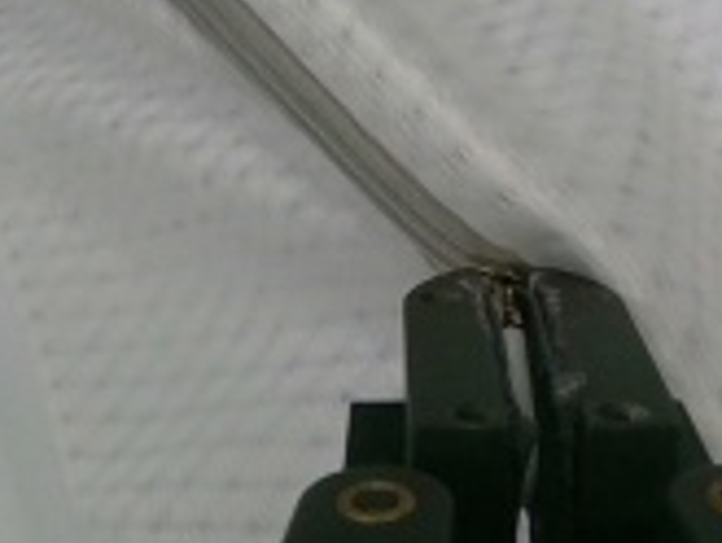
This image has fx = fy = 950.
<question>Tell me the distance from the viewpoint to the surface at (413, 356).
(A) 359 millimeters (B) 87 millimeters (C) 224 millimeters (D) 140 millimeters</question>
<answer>B</answer>
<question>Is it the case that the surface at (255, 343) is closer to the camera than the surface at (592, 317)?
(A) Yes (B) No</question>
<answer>B</answer>
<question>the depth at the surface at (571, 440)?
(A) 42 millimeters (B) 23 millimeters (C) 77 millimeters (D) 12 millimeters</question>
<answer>C</answer>
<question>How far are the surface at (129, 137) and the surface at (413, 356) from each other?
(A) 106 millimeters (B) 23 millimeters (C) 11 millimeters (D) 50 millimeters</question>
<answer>A</answer>
